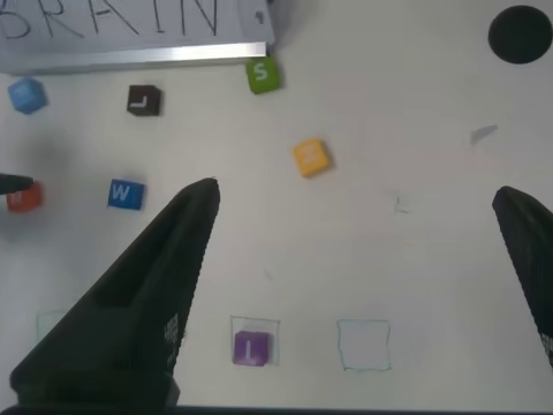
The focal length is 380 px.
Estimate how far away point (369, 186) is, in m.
0.372
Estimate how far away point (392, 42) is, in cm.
37.9
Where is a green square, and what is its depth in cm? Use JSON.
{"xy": [262, 68], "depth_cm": 37.9}
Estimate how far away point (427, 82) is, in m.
0.371
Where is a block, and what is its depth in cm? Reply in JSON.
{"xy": [25, 91], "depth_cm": 42.1}
